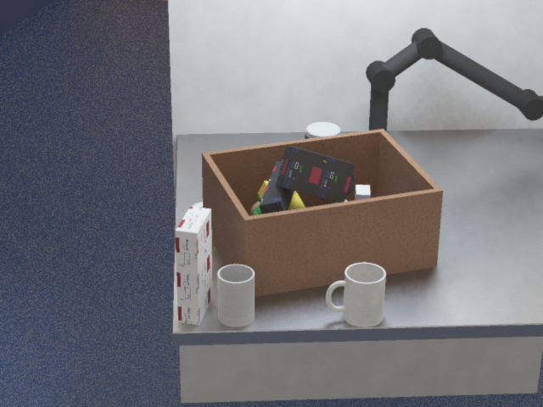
**Depth estimate for the box at (315, 174), please.
a) 2.43 meters
b) 5.14 meters**
a) 2.43 meters

**Tell me: the mug at (236, 295) or the surface at (189, 364), which is nearer the camera?
a) the surface at (189, 364)
b) the mug at (236, 295)**
b) the mug at (236, 295)

**Say the depth of the surface at (432, 256).
a) 1.62 meters
b) 2.50 meters**
b) 2.50 meters

**What's the distance between the box at (315, 174) and the mug at (236, 295)?
a) 0.11 meters
b) 0.07 meters
c) 0.18 meters
d) 0.31 meters**
d) 0.31 meters

